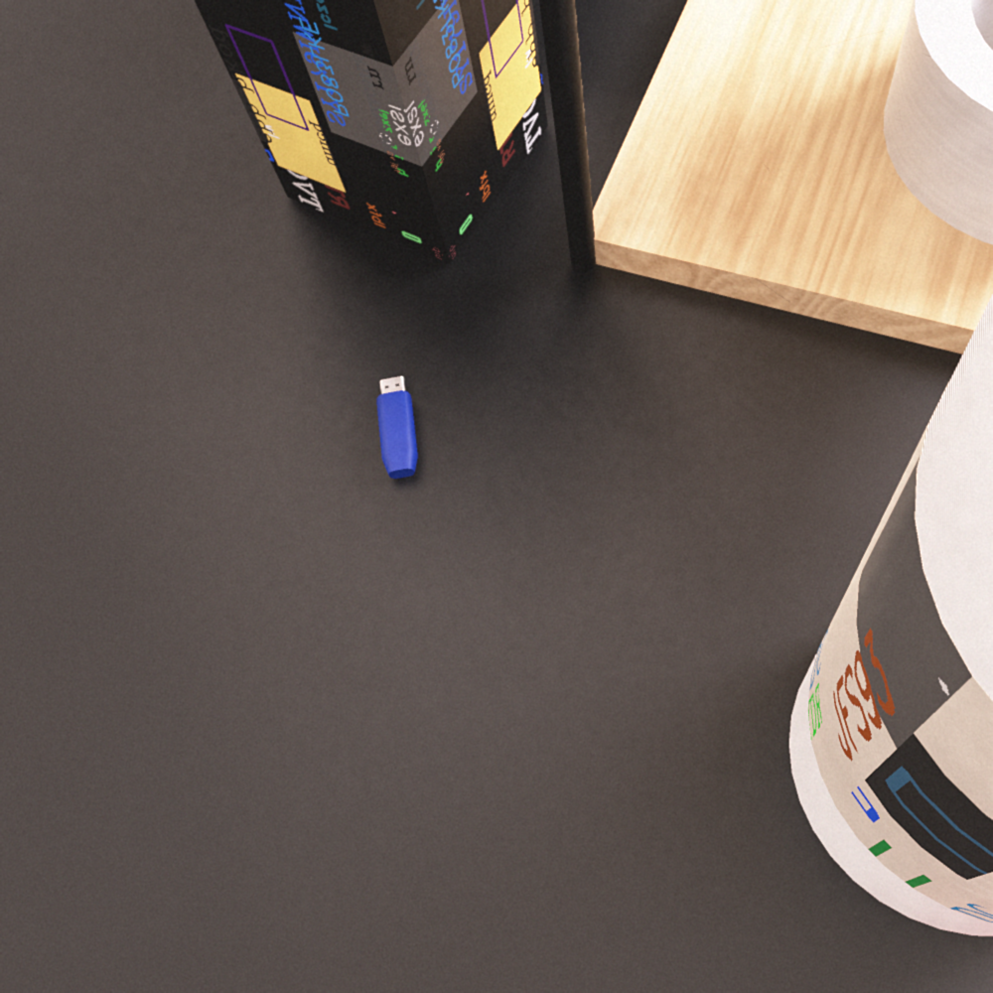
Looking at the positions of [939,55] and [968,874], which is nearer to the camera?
[968,874]

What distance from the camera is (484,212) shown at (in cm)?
37.3

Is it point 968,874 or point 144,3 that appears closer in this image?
point 968,874

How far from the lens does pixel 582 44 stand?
15.89 inches

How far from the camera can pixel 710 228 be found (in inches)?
13.49

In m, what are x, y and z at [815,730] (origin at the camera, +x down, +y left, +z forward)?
(0.053, -0.073, 0.238)

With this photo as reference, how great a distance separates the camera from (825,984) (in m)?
0.259

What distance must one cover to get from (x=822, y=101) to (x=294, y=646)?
255 mm

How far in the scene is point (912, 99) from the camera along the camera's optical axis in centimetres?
31.8

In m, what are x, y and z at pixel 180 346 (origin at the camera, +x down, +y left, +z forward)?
(-0.053, 0.112, 0.370)

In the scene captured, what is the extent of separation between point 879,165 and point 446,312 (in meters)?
0.152

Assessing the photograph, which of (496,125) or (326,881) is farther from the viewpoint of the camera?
(496,125)

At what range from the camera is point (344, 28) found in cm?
28.5

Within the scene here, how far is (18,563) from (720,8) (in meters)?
0.316

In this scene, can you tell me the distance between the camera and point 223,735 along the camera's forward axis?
0.307 meters

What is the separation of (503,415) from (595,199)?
0.092 meters

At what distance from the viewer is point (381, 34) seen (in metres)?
0.278
